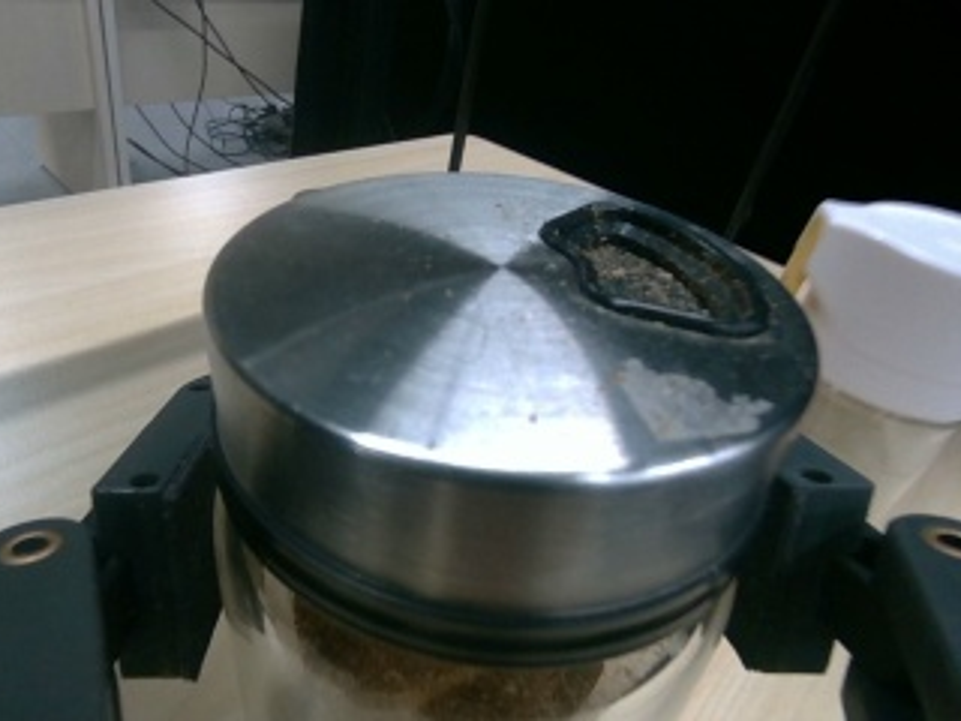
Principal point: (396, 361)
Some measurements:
1. Give the position of the steel-lidded jar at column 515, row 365 in the camera frame (x right, y down, z forward), in inches.
(0.4, 0.0, 2.3)
